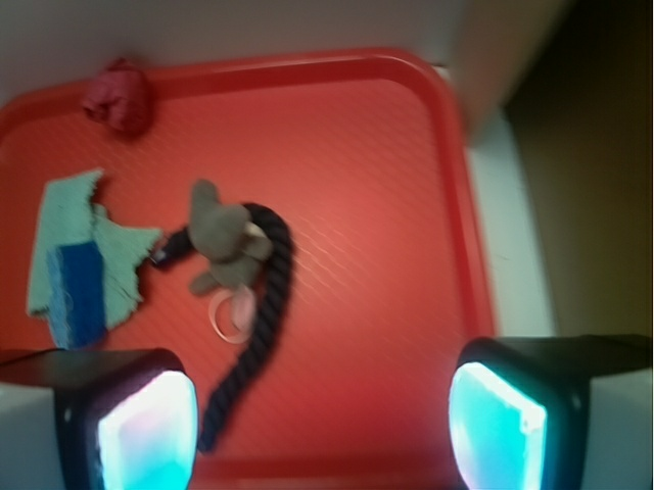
The photo places the spot at pixel 232,70 at a depth of 294 mm.
In camera coordinates, the spot at pixel 121,17 has a depth of 252 mm.
From where the picture was taken, the spot at pixel 528,126 is about 252 mm away.
The depth at the spot at pixel 230,430 is 246 mm.
The spot at pixel 126,195 is at a depth of 289 mm.
